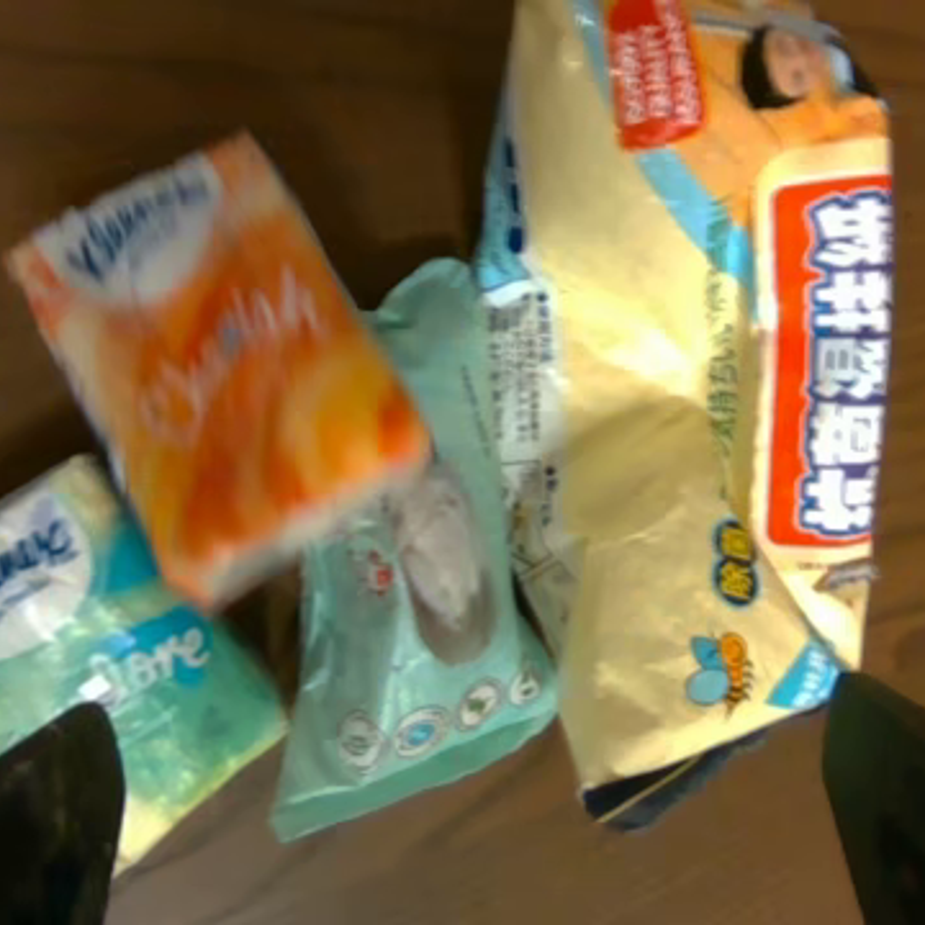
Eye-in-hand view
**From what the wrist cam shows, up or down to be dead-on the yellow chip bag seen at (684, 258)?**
Up

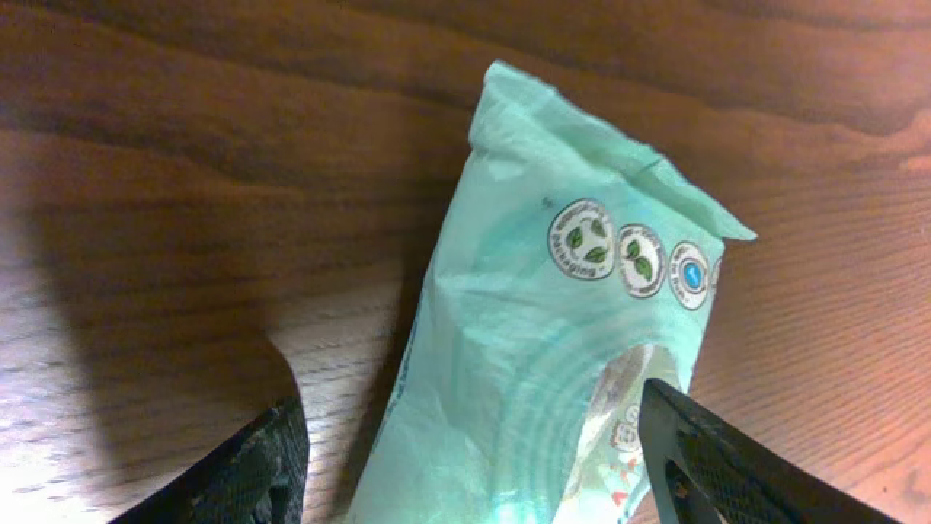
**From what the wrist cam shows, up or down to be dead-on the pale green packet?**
Up

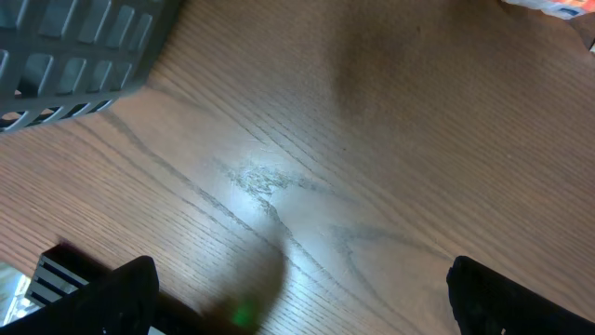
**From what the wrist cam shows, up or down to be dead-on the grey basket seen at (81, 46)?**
Up

